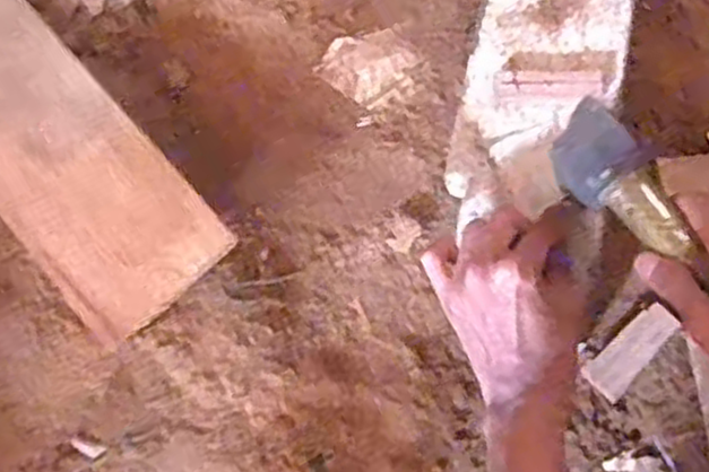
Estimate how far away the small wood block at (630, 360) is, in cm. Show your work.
Opposite edges: (671, 313), (594, 390)
Real span ≈ 7.8 cm
Apparent span = sqrt((671 - 594)^2 + (390 - 313)^2) = 109 px
Focal length ≈ 840 px
Distance = focal length * real span / apparent span = 840 * 7.8 / 109 = 60.1 cm
